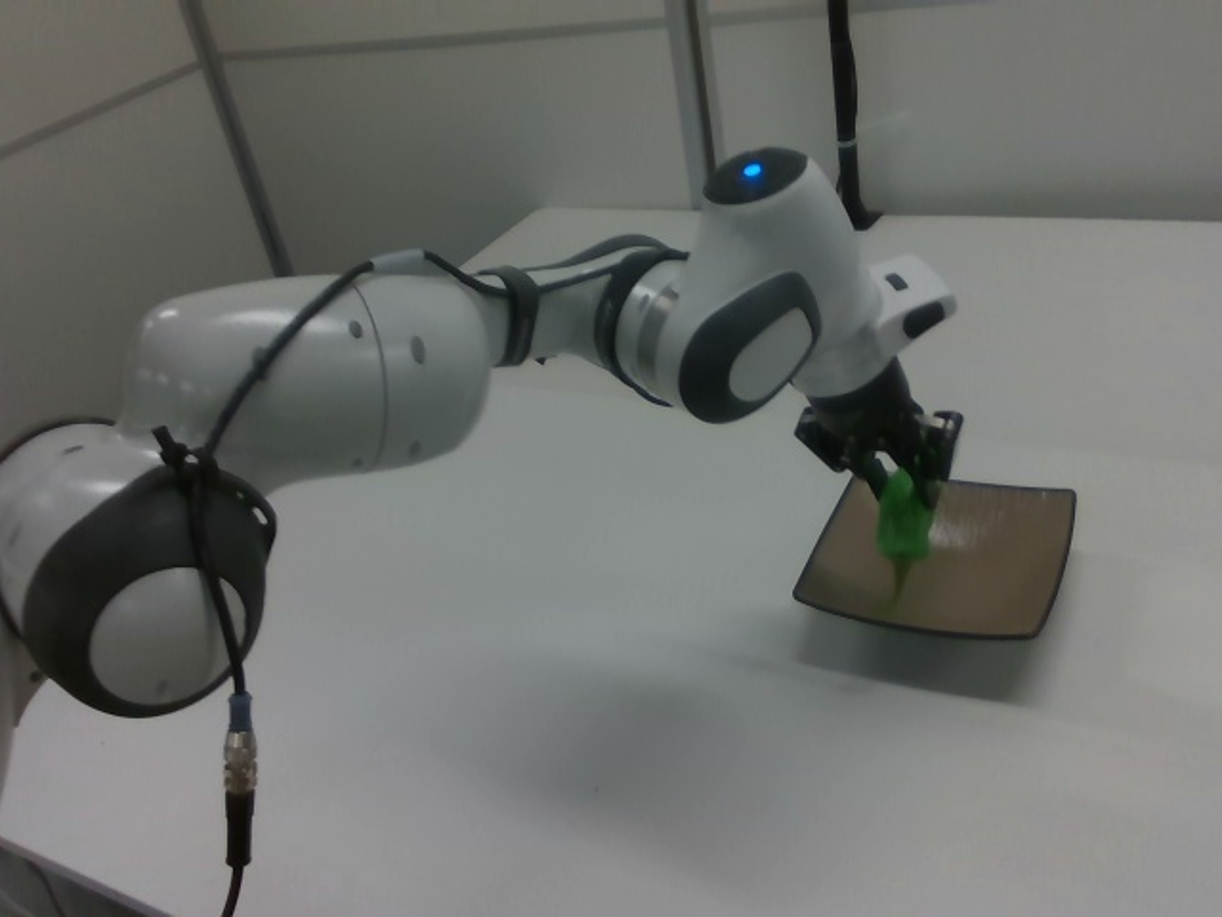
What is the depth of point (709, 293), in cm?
73.5
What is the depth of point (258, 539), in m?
0.556
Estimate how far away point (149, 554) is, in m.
0.507
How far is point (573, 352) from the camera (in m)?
0.826
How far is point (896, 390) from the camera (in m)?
0.862
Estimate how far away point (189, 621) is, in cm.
51.5
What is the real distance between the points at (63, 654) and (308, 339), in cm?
18.4
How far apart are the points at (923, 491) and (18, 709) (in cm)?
67.3
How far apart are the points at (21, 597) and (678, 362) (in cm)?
39.6
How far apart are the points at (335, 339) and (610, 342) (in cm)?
25.3
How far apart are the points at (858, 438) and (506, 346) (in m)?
0.306
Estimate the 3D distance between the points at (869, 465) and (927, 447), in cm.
5.4
